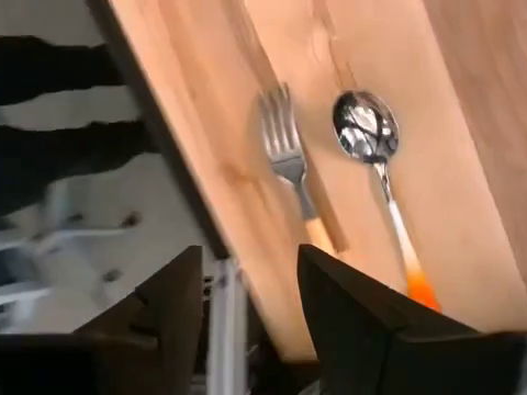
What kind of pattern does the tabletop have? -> The tabletop has a wood grain pattern.
In tool terms, how much left/right and up/down until the tool tip points at the fork near 286,154, in mm? Reply in plain English. -> Move 30 millimetres to the right and 2 millimetres up.
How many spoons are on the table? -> There is one spoon on the table.
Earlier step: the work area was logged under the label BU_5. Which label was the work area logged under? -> The work area was logged under the label BU_5.
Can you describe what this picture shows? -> A fork and a spoon lie on a wooden table, with dark gripper fingers at the bottom of the view and a grey floor off to the left.
